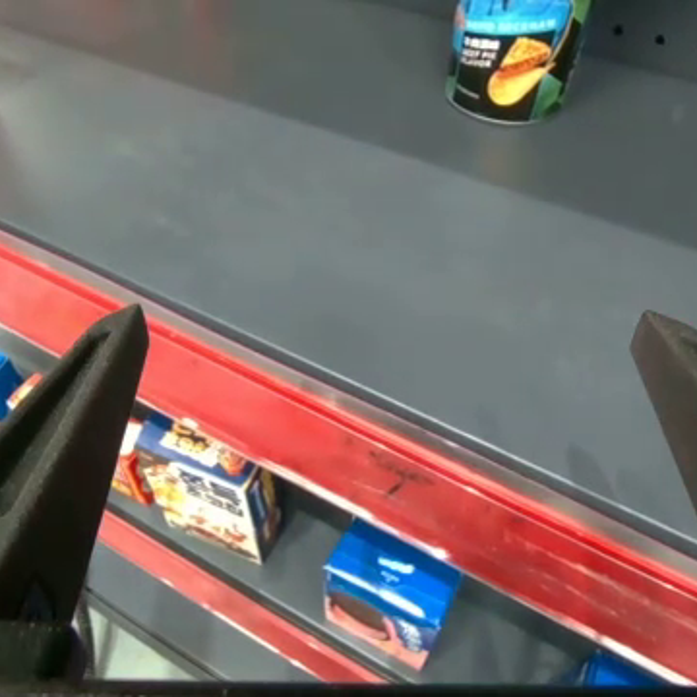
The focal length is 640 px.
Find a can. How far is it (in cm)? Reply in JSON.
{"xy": [517, 37], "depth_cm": 32.7}
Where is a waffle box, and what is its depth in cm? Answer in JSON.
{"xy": [212, 490], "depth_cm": 51.4}
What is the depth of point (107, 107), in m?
0.363
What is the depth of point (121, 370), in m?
0.107
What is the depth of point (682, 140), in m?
0.371
